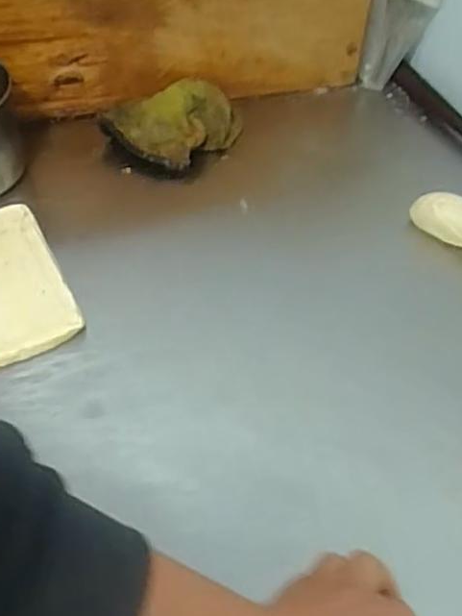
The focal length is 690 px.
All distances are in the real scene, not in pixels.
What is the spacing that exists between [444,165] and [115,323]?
16.83 inches

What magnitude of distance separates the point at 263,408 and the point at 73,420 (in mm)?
161

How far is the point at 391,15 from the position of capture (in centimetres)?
81.2

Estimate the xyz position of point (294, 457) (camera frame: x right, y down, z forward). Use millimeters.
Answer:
(50, 121, 565)

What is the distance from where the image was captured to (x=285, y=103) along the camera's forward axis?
2.851ft

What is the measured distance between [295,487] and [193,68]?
512 mm

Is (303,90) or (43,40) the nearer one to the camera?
(43,40)

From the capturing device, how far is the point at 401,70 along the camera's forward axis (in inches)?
34.26

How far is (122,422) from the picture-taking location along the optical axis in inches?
22.53

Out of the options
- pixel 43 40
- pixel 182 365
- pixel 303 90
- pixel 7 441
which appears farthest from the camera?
pixel 303 90

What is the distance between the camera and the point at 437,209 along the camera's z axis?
0.70 metres

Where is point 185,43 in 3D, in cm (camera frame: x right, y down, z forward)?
(-5.4, -30.4, 78.6)

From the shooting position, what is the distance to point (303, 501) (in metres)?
0.54

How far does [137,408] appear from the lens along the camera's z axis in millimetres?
580

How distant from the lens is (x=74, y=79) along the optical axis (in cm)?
78.8

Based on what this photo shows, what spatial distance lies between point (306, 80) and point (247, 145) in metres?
0.13

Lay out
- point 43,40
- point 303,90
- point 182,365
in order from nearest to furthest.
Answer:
point 182,365 → point 43,40 → point 303,90

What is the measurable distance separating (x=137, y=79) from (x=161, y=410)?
0.42 meters

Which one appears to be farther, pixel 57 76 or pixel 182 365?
pixel 57 76

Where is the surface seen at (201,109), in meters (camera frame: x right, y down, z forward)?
(-0.036, -0.229, 0.786)

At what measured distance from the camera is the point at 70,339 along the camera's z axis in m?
0.62

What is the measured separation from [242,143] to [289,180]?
76mm
